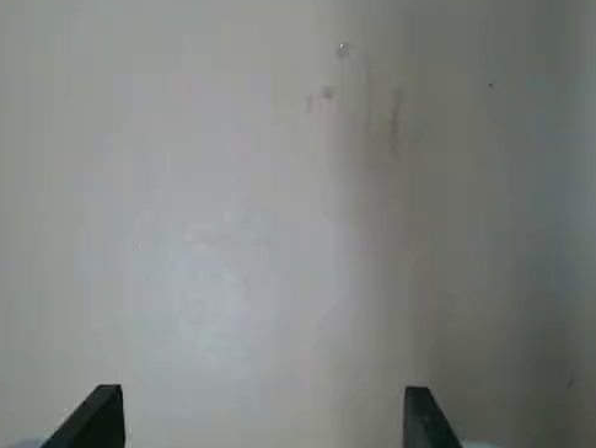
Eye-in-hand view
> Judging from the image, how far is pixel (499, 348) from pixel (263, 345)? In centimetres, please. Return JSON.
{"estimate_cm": 29.3}
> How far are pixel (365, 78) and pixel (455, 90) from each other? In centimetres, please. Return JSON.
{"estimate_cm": 10.4}
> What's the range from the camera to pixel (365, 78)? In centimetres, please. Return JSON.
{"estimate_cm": 55.3}
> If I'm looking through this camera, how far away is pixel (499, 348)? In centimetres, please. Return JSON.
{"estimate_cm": 58.8}
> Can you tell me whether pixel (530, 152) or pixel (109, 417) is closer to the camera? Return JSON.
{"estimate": "pixel (109, 417)"}
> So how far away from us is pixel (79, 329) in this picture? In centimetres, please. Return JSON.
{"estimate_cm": 58.8}
